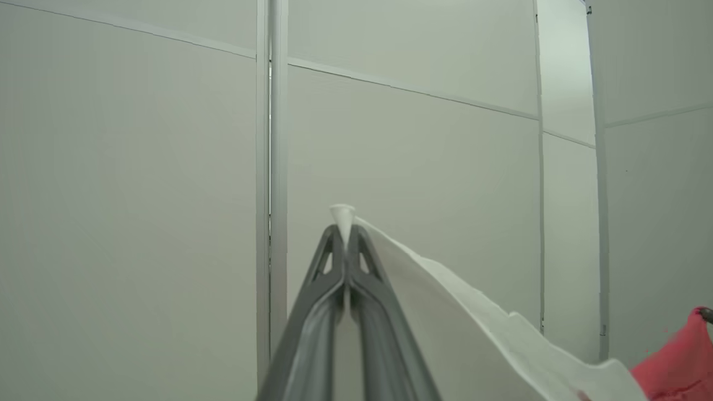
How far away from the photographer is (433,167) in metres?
0.91

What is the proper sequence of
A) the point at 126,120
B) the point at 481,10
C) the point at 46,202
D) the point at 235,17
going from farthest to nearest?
the point at 481,10 → the point at 235,17 → the point at 126,120 → the point at 46,202

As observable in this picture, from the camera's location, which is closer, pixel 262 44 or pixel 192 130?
pixel 192 130

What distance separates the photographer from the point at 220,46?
63.9cm

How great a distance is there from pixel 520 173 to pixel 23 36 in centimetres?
131.0

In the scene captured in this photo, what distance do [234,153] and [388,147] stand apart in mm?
399

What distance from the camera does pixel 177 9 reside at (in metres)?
0.60

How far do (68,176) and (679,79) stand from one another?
1378 mm

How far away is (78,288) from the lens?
19.23 inches

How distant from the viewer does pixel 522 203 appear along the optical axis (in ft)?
3.59

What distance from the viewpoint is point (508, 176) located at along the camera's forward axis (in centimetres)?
107.1

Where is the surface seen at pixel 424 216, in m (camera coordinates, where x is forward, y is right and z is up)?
(0.887, 0.197, -0.047)

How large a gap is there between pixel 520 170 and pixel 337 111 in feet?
2.38

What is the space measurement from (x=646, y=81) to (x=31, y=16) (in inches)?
56.32

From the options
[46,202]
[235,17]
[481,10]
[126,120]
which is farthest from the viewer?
[481,10]

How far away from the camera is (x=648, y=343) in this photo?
2.854 ft

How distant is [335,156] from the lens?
757 millimetres

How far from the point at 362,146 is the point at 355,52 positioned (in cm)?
23.8

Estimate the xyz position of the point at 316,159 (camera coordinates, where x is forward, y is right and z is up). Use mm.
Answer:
(731, -96, 98)

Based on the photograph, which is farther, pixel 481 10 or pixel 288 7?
pixel 481 10

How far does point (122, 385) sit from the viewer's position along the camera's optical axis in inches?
19.94

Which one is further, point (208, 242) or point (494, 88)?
point (494, 88)

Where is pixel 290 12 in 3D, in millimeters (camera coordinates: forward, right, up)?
(703, -152, 432)
